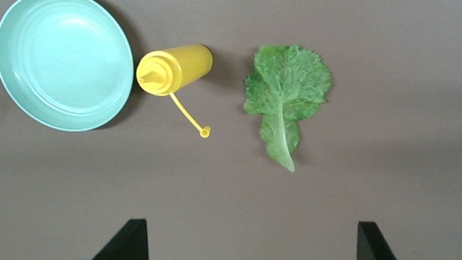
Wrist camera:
Q: Operator check: the yellow squeeze bottle left or right of TCP?
1) left
2) right
A: 1
Q: Is the green lettuce leaf on the gripper's right or left side?
1) left
2) right
A: 2
Q: Is the yellow squeeze bottle still farther away than 10 centimetres along the line the tool tip is pointing?
1) No
2) Yes
A: 2
Q: Determine the axial distance between the fingertips and the green lettuce leaf.
1) 33.1 centimetres
2) 70.3 centimetres
A: 1
Q: Up or down in my own frame, to aim at the green lettuce leaf?
1) up
2) down
A: 1
